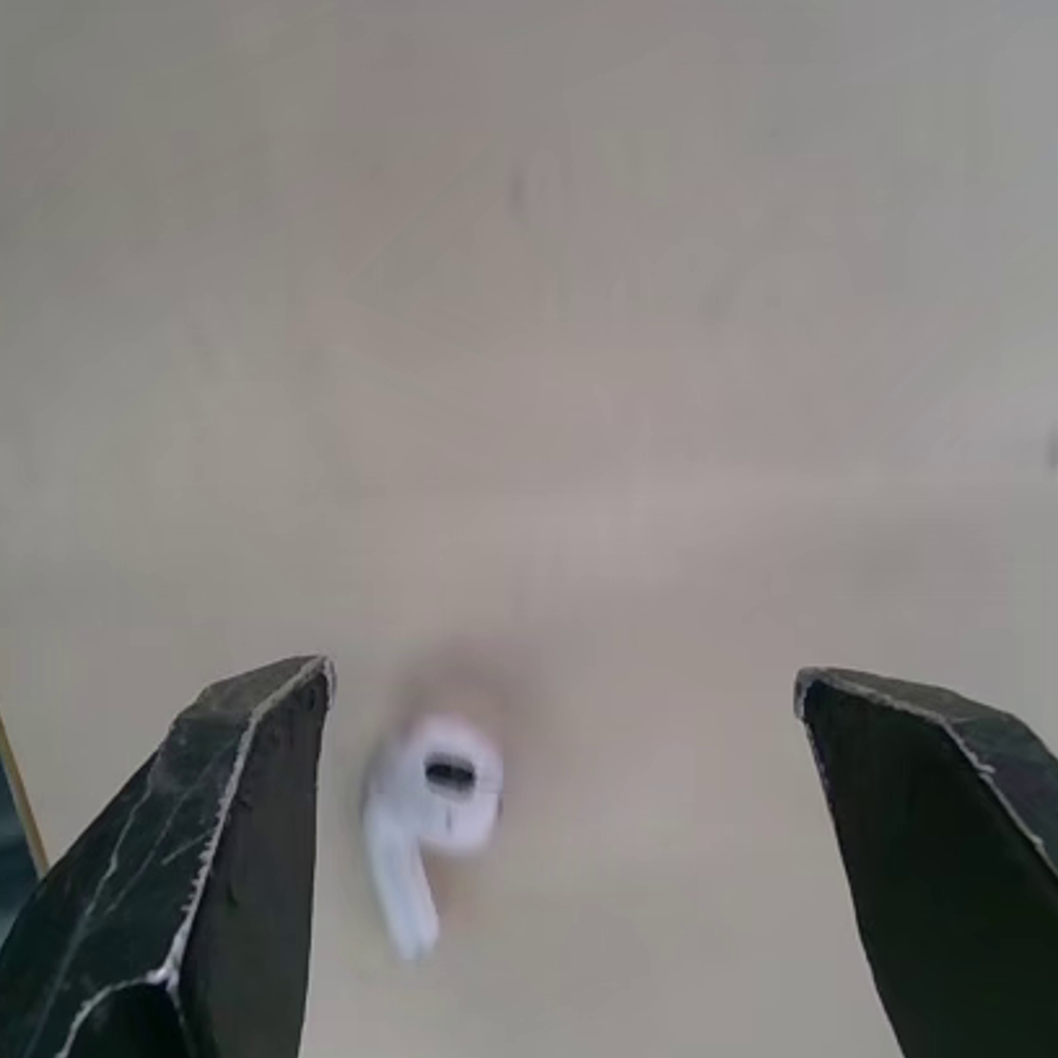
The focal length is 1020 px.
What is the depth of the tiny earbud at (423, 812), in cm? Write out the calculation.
Real span ≈ 2.4 cm
Edges: (379, 902), (468, 724)
Span in pixels = √((468 - 379)² + (902 - 724)²) = 199 px
Distance = focal length × real span / span in pixels = 1020 × 2.4 / 199 = 12.3 cm
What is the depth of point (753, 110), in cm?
11.5
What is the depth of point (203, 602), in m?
0.119
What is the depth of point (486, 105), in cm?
11.4
